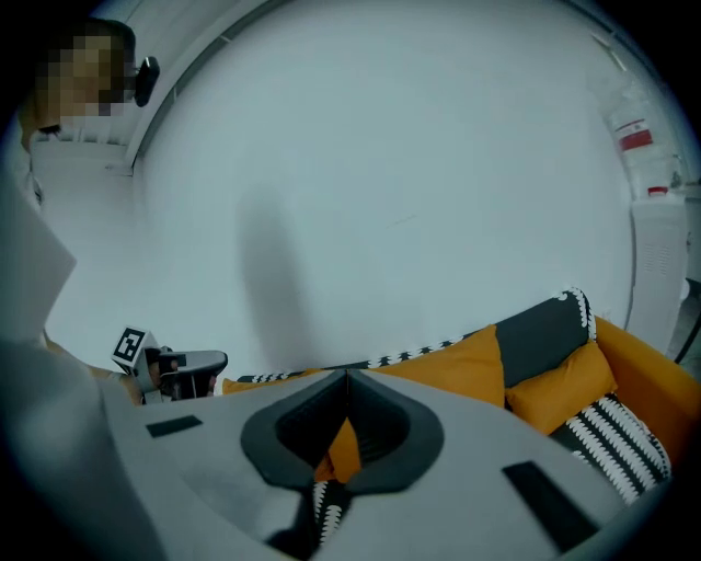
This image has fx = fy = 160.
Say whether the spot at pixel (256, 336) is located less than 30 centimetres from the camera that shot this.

no

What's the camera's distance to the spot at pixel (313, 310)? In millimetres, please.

about 530 millimetres

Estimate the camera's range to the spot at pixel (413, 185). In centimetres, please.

about 37.9 centimetres

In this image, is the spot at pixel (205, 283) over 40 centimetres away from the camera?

yes

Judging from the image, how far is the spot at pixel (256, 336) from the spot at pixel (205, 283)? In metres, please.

about 0.364 metres

